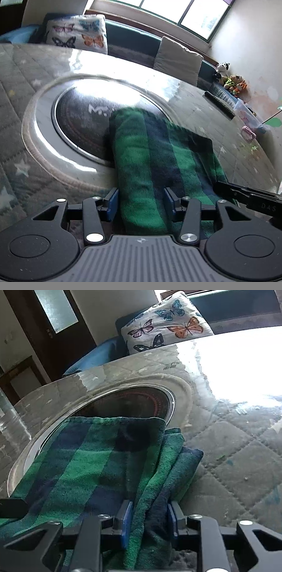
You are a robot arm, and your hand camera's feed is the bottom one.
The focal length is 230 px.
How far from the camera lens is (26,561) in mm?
54

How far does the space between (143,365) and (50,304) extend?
266.6 cm

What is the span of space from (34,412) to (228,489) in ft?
1.787

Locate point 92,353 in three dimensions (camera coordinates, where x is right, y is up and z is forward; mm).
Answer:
(-387, 630, 1746)

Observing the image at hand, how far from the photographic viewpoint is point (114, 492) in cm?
17.9

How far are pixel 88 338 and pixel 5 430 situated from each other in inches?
77.74

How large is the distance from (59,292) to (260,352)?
9.070 ft

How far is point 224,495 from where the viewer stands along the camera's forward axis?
159 mm

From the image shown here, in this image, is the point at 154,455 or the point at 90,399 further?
the point at 90,399

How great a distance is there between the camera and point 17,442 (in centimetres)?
44.5

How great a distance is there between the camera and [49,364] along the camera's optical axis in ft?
8.882

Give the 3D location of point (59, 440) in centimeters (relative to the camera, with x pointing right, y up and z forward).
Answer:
(-9.5, -1.0, 25.7)

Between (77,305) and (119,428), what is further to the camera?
(77,305)

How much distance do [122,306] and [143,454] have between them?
2109mm

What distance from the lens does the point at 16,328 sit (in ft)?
7.812

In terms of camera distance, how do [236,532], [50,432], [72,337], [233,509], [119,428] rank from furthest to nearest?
[72,337], [50,432], [119,428], [233,509], [236,532]

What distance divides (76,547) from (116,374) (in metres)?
0.487

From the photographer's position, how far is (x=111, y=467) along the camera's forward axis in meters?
0.200

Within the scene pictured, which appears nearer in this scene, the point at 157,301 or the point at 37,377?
the point at 157,301

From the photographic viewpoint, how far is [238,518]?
13.8cm

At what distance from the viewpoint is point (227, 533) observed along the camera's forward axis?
0.281 ft

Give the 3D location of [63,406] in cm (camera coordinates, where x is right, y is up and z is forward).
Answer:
(-17.5, 5.7, 49.5)

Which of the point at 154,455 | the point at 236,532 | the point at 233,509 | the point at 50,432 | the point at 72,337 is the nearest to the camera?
the point at 236,532
